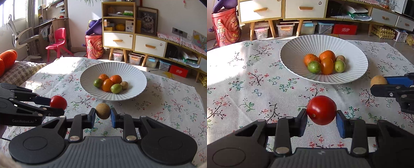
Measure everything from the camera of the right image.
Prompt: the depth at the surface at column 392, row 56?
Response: Roughly 436 mm from the viewpoint.

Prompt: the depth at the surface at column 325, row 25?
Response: Roughly 1221 mm from the viewpoint.

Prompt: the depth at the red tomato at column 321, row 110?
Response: Roughly 137 mm from the viewpoint.

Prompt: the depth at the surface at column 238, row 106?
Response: Roughly 220 mm from the viewpoint.

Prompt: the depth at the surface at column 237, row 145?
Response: Roughly 59 mm from the viewpoint.

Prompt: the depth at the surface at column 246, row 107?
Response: Roughly 221 mm from the viewpoint.

